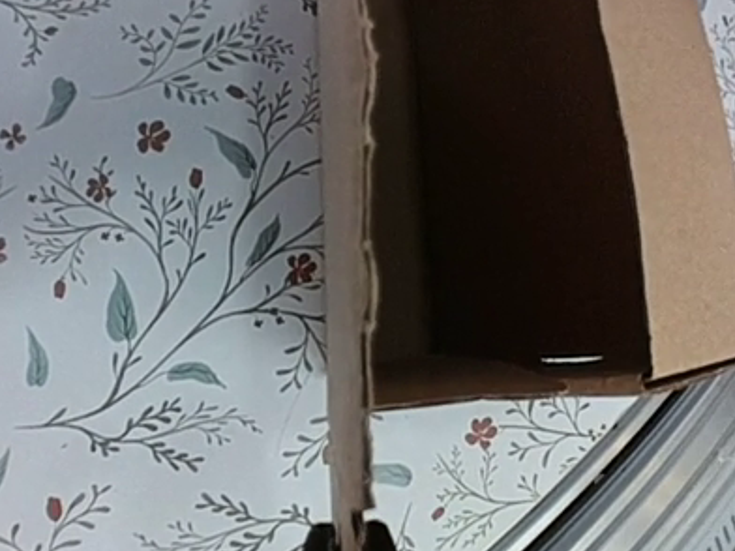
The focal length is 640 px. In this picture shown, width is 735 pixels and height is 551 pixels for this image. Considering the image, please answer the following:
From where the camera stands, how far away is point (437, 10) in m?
0.283

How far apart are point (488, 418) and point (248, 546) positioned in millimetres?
142

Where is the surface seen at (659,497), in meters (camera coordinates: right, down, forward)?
(0.194, 0.151, 0.381)

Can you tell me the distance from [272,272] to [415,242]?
2.77 inches

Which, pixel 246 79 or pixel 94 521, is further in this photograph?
pixel 246 79

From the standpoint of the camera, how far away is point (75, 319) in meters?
0.266

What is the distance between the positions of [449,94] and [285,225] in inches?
3.94

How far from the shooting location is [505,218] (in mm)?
241

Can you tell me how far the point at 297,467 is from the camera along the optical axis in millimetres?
297

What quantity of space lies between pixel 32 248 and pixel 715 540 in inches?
18.78

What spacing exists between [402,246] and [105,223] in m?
0.141

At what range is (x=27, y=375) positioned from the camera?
0.255m

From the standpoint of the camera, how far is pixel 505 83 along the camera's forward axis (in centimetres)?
23.0

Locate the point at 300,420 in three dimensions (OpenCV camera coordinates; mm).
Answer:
(-31, 70, 299)

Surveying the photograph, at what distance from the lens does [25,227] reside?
0.261m

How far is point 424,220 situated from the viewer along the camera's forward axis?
311 mm

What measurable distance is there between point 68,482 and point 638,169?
0.258 meters

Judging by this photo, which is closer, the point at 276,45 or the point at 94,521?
the point at 94,521

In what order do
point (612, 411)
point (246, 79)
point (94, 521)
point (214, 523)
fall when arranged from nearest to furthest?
point (94, 521) → point (214, 523) → point (246, 79) → point (612, 411)

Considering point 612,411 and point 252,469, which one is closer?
point 252,469

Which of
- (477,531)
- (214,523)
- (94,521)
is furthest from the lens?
(477,531)

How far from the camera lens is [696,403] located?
403 mm

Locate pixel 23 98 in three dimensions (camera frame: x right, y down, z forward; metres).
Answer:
(-0.164, -0.082, 0.265)
